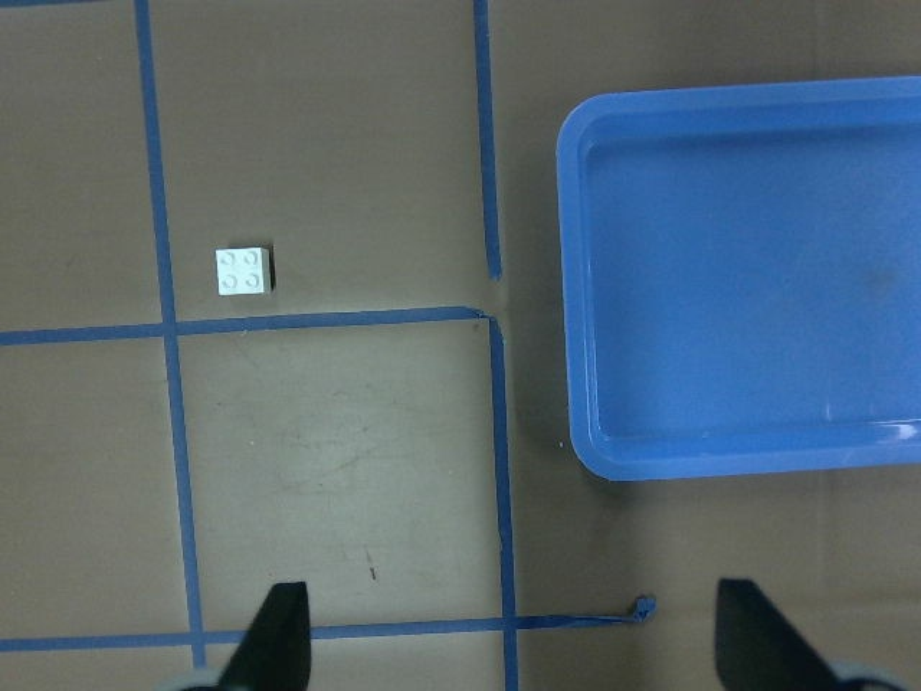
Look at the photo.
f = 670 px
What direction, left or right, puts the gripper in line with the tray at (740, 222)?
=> right
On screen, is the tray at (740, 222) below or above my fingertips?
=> above
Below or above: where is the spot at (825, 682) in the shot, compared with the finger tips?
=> below
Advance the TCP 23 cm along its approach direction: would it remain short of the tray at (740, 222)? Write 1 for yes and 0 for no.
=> 1
